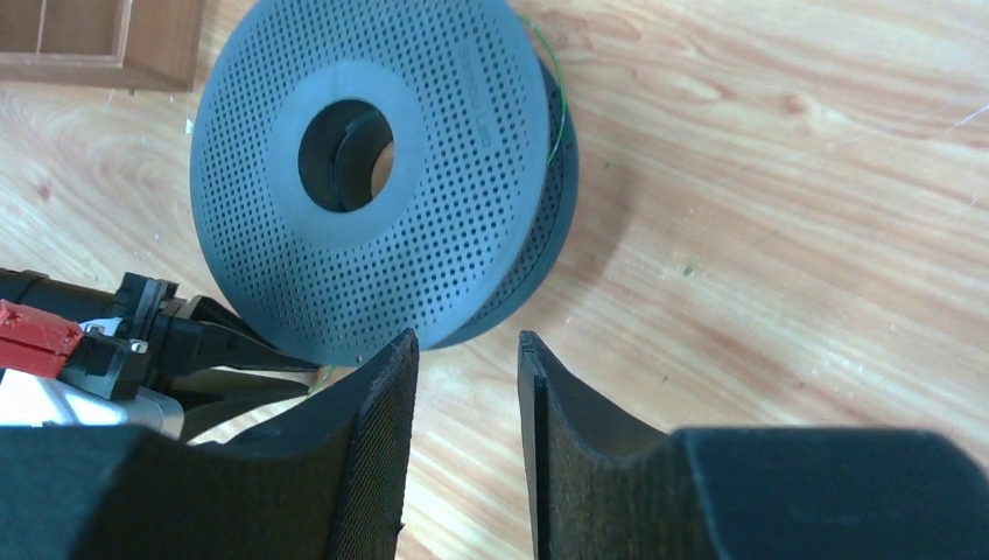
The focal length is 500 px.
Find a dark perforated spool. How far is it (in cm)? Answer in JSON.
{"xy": [427, 261], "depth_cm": 22.0}
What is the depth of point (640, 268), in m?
0.252
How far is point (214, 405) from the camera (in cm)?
24.1
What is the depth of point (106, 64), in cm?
32.3
